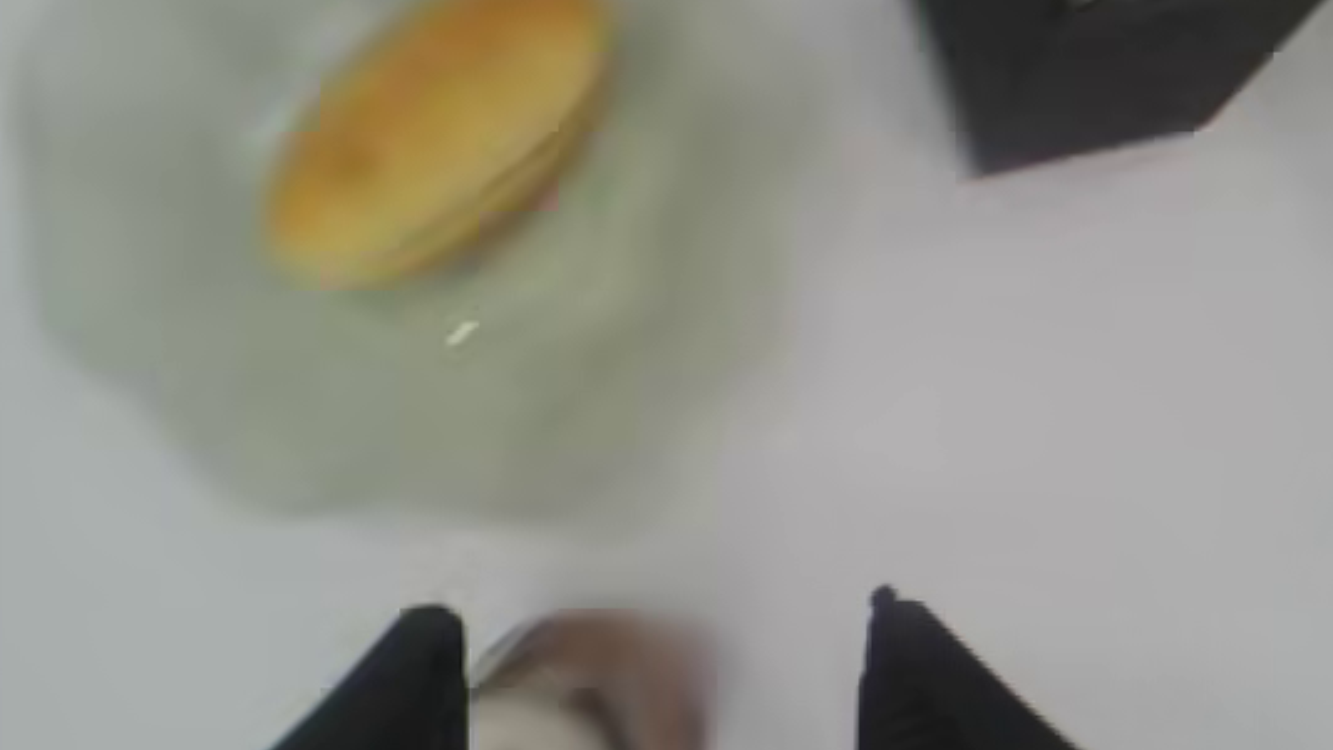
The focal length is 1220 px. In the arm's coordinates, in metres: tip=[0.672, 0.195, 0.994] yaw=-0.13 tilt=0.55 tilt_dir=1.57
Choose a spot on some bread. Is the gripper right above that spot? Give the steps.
Bread: at (457, 117)
Spot straight below the gripper: (715, 625)
Gap right in the picture ≈ -0.059 m
Gap up in the picture ≈ 0.122 m
Picture right, in the arm's axes = (cos(yaw), sin(yaw)) = (cos(-0.13), sin(-0.13)) = (0.992, -0.130)
Picture up, in the arm's axes = (-sin(yaw), cos(yaw)) = (0.130, 0.992)
Move = gap right · picture right + gap up · picture up = -0.059 · (0.992, -0.130) + 0.122 · (0.130, 0.992) = (-0.043, 0.129) m
New position = tip + move = (0.672, 0.195) + (-0.043, 0.129) = (0.629, 0.324) m
Distance to move = √((-0.043)² + 0.129²) = 0.136 m
Lined up (within 0.02 m)? 0.136 ≥ 0.02, so no
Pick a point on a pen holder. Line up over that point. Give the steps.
Pen holder: at (1053, 80)
Spot straight below the gripper: (715, 625)
Gap right in the picture ≈ 0.085 m
Gap up in the picture ≈ 0.134 m
Picture right, in the arm's axes = (cos(yaw), sin(yaw)) = (cos(-0.13), sin(-0.13)) = (0.992, -0.130)
Picture up, in the arm's axes = (-sin(yaw), cos(yaw)) = (0.130, 0.992)
Move = gap right · picture right + gap up · picture up = 0.085 · (0.992, -0.130) + 0.134 · (0.130, 0.992) = (0.102, 0.122) m
New position = tip + move = (0.672, 0.195) + (0.102, 0.122) = (0.774, 0.317) m
Distance to move = √(0.102² + 0.122²) = 0.159 m
Lined up already (within 0.02 m)? 0.159 ≥ 0.02, so no
